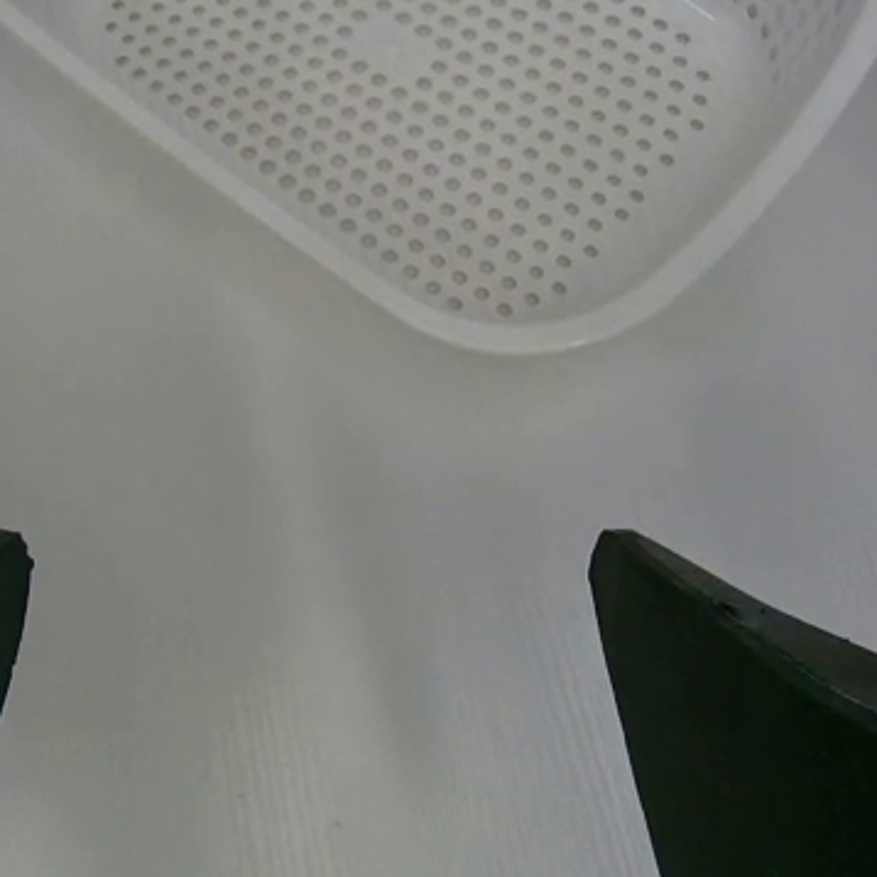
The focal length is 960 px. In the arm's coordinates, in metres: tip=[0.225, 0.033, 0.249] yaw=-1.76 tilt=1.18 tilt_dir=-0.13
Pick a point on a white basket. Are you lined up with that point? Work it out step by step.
White basket: pixel (508, 64)
Going straight down, the gripper lands at: (403, 647)
Error right in the image: about 0.053 m
Error up in the image: about 0.253 m
Image right, in the arm's axes = (cos(yaw), sin(yaw)) = (cos(-1.76), sin(-1.76)) = (-0.188, -0.982)
Image up, in the arm's axes = (-sin(yaw), cos(yaw)) = (0.982, -0.188)
Move = error right * image right + error up * image up = 0.053 * (-0.188, -0.982) + 0.253 * (0.982, -0.188) = (0.238, -0.100) m
New position = tip + move = (0.225, 0.033) + (0.238, -0.100) = (0.463, -0.067) m
Distance to move = sqrt(0.238^2 + (-0.100)^2) = 0.258 m
Lined up (within 0.02 m)? 0.258 >= 0.02, so no
